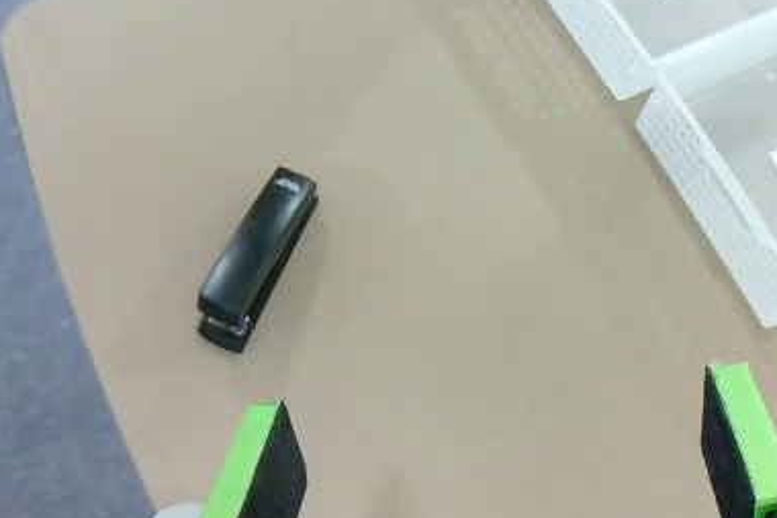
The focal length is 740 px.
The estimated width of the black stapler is 3.5 cm.
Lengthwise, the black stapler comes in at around 12.0 cm.
